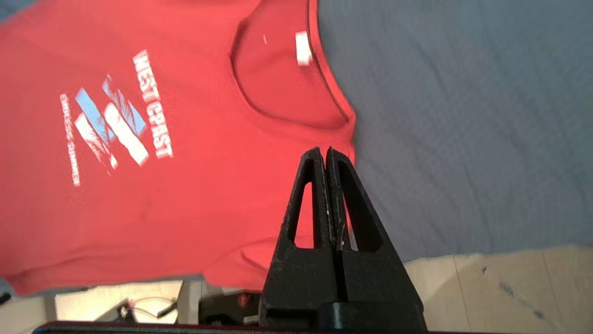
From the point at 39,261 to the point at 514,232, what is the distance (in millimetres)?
635

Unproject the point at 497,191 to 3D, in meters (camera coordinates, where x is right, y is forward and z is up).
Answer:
(0.186, 0.276, -0.022)

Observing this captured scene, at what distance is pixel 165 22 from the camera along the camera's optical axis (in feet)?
1.219

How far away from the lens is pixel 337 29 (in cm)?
31.0

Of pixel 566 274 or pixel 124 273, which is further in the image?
pixel 566 274

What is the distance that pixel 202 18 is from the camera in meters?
0.353

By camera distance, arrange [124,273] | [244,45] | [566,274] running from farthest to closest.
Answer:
1. [566,274]
2. [124,273]
3. [244,45]

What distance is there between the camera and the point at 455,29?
0.274 metres

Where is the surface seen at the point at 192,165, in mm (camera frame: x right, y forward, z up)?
(-131, 362, 3)

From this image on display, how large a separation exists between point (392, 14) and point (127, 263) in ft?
1.470

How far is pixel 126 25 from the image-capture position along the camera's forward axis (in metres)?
0.392

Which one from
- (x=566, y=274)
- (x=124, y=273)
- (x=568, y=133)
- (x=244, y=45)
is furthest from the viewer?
(x=566, y=274)

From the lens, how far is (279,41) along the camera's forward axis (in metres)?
0.311

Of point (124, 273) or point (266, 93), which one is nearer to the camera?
point (266, 93)

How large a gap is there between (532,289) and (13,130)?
1124mm

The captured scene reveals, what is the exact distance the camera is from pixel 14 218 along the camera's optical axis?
1.505 ft

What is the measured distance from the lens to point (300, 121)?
0.313 metres

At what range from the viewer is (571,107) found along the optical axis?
250 mm

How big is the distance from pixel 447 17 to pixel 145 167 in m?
0.386

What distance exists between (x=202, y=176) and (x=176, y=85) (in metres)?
0.118

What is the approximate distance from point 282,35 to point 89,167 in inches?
13.02

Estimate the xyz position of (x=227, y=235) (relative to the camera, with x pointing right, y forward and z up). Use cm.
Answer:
(-8.7, 35.5, -8.1)

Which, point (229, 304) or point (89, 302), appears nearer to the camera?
point (229, 304)
